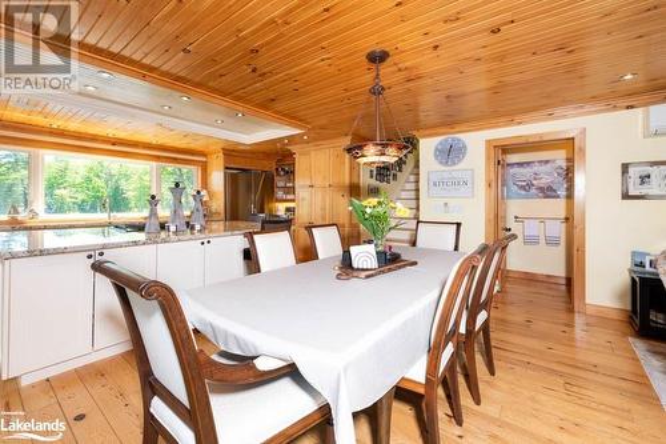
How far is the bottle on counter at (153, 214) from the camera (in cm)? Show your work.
Opposite edges: (152, 194), (152, 234)
Physical size: about 37.3 cm
Size in the image = 234 - 194 = 40 px
Focal length: about 310 px
Depth = focal length * physical size / size in the image = 310 * 37.3 / 40 = 289.1 cm
